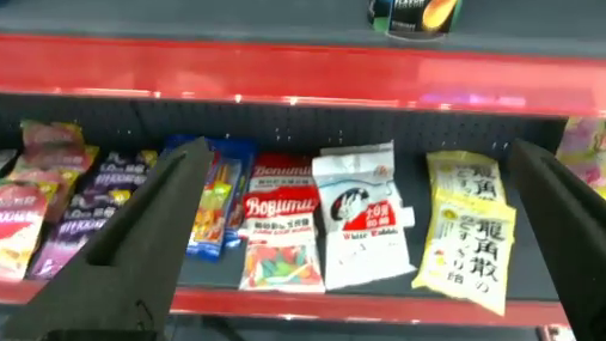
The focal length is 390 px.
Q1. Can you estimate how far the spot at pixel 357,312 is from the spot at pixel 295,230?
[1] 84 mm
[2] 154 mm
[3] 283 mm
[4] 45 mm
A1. 2

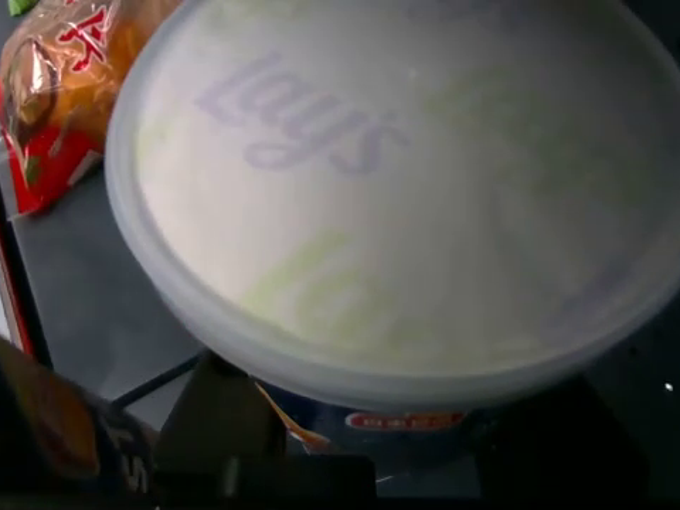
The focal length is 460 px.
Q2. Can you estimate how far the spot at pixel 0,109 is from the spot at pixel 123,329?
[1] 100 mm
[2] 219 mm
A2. 2

